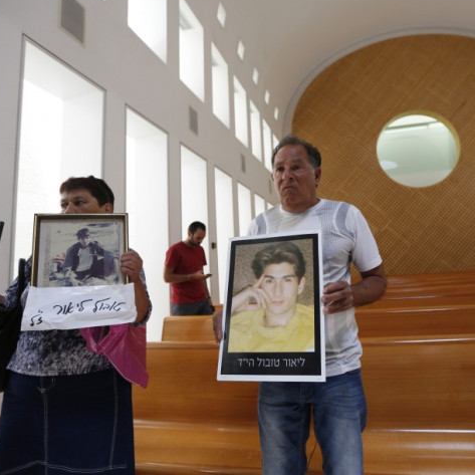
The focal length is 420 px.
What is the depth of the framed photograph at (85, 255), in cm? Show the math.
Opposite edges: (32, 249), (128, 249)
Real size ≈ 26.5 cm
Size in the image = 128 - 32 = 96 px
Depth = focal length × real size / size in the image = 420 × 26.5 / 96 = 115.9 cm
